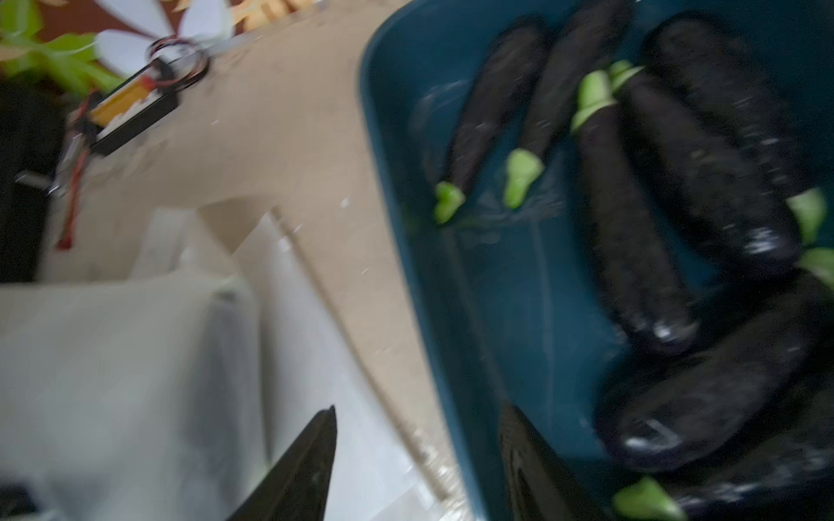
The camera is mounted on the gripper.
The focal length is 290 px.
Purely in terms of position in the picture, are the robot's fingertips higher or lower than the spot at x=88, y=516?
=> The robot's fingertips are higher in the picture.
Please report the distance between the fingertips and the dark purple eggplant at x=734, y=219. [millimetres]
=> The fingertips are 198 mm from the dark purple eggplant at x=734, y=219.
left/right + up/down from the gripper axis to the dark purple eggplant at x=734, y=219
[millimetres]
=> The in-plane displacement from the gripper axis to the dark purple eggplant at x=734, y=219 amounts to 173 mm right and 35 mm up.
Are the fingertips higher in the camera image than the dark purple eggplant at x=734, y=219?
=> No.
